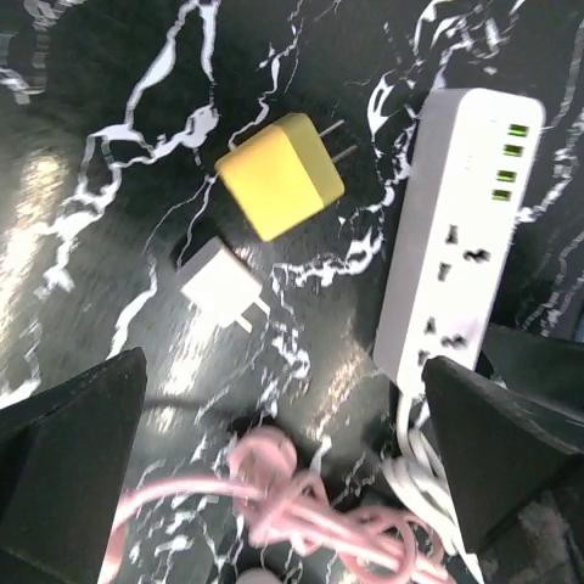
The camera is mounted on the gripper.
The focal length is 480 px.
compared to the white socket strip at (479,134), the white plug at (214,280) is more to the left in this shot.
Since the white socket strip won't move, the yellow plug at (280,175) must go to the right in the image to meet it.
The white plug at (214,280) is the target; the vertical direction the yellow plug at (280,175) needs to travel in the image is down.
